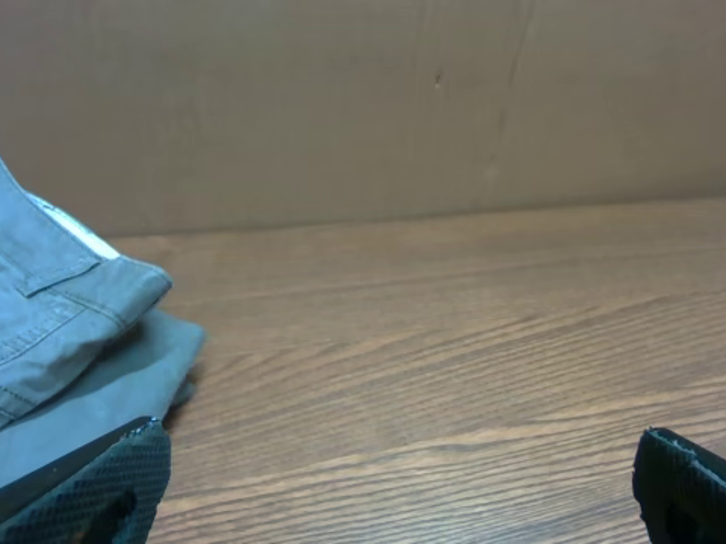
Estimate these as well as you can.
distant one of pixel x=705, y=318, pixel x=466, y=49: pixel x=466, y=49
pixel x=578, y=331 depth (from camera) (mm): 434
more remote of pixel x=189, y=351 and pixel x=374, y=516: pixel x=189, y=351
